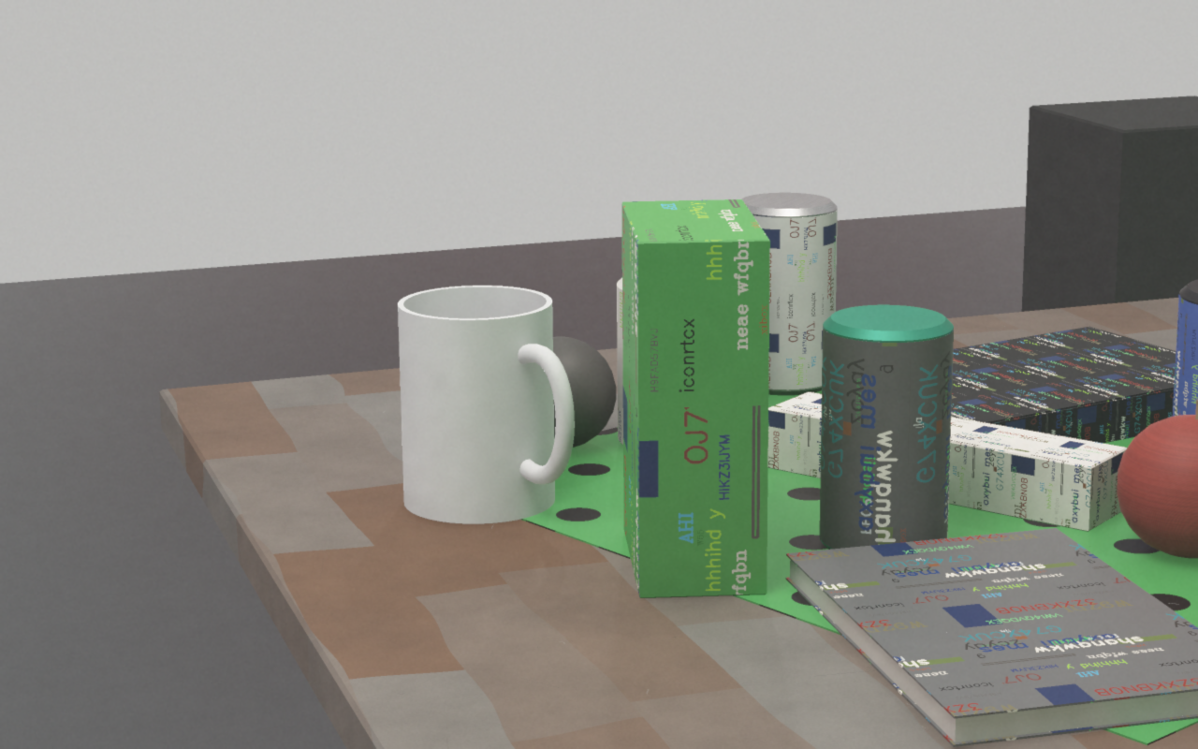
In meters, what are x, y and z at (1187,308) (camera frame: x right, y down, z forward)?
(0.325, -0.036, 1.301)

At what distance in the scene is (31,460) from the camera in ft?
13.638

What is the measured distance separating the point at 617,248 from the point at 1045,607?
483.4cm

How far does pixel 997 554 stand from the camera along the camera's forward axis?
1169mm

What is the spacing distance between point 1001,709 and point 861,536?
0.734 ft

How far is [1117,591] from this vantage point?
3.664 ft

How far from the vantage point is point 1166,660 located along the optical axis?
1.031 metres

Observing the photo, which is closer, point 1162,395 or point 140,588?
point 1162,395

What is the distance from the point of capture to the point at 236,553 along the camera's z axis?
4.270ft

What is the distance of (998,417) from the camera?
1366 mm

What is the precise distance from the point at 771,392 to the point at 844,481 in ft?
1.072

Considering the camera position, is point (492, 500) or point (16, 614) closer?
point (492, 500)

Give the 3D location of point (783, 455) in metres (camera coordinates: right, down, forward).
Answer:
(0.106, 0.047, 1.353)

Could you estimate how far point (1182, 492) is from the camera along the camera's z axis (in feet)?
3.830

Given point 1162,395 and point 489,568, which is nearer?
point 489,568

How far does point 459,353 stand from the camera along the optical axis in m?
1.244

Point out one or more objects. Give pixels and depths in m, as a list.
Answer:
- can (885, 426): 1.176 m
- mug (481, 403): 1.251 m

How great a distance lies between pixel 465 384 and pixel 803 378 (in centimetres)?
33.2
